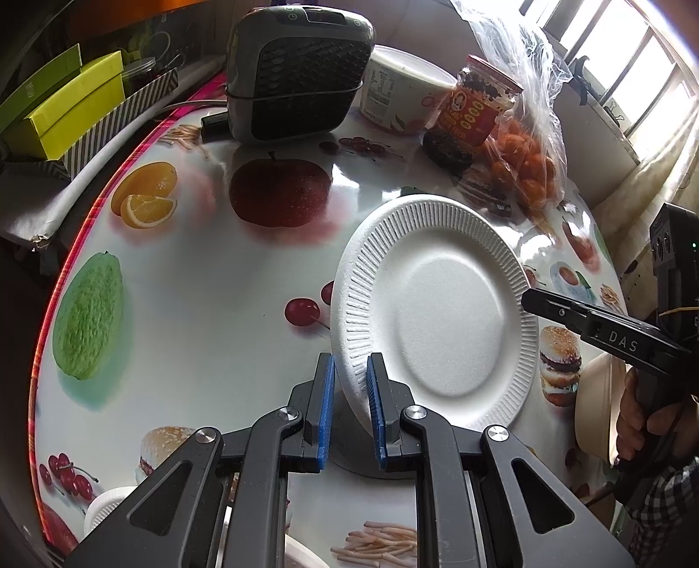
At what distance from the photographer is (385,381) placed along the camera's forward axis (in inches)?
3.93

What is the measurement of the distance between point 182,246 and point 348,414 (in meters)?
0.152

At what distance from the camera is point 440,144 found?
0.251m

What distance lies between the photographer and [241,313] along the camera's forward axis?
0.150 metres

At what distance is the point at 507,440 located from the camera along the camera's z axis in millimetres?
62

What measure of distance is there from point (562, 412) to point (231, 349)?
0.283m

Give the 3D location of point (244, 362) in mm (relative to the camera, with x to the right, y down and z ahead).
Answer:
(-58, 39, 140)

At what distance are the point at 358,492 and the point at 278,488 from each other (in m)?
0.098

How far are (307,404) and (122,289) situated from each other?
150 mm

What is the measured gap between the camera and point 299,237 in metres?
0.181

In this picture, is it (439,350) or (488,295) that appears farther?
(488,295)

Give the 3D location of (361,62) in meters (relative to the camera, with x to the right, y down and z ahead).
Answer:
(0.011, -0.190, 0.160)

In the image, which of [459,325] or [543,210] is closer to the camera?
[459,325]

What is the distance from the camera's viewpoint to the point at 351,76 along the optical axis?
0.170m

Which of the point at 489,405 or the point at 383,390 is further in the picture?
the point at 489,405

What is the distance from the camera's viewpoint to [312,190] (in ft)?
0.665

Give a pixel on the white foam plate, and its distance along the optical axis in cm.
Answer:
[437,315], 16.5 cm

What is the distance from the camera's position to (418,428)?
73 mm

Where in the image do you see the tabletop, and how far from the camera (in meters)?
(196, 306), 0.144 meters
